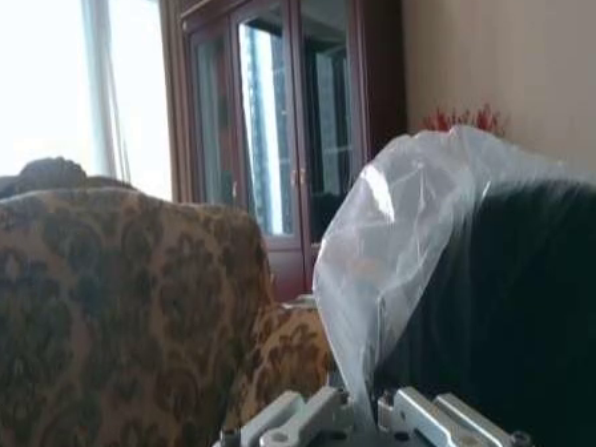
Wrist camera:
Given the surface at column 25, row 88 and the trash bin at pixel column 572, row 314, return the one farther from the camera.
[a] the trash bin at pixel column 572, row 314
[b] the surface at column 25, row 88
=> b
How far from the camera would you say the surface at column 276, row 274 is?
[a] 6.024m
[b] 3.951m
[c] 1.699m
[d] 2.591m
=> d
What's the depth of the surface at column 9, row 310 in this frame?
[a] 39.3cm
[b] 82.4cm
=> b
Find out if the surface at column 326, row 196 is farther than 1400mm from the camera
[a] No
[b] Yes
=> b
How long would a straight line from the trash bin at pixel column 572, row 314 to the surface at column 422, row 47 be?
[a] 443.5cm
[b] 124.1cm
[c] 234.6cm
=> c
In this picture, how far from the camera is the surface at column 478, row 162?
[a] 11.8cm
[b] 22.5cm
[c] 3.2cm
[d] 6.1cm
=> b
